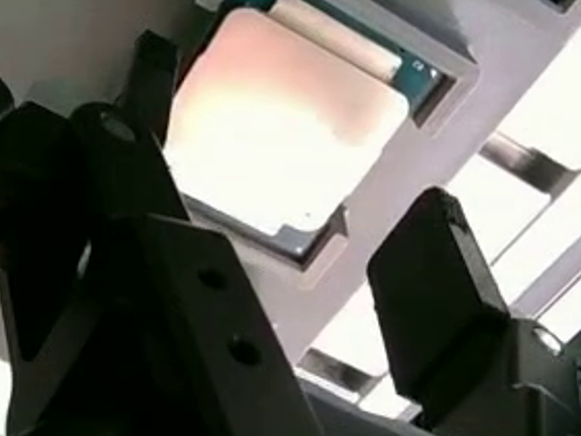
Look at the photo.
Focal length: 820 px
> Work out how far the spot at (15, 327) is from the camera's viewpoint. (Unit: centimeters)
10.7 centimeters
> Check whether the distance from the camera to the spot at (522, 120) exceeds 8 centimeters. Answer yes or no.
yes
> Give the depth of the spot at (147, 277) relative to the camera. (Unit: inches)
3.4 inches
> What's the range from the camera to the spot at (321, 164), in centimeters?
17.4 centimeters
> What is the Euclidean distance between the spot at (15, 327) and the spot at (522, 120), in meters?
0.133 meters
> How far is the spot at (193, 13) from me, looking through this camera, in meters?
0.169 meters
